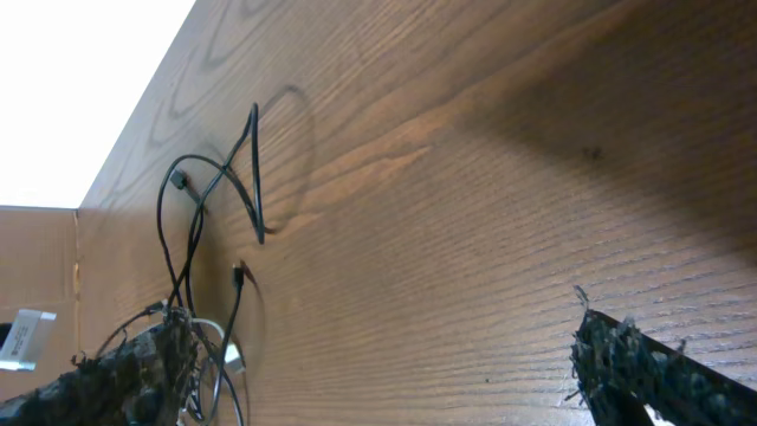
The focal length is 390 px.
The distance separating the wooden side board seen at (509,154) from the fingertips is 14 centimeters.
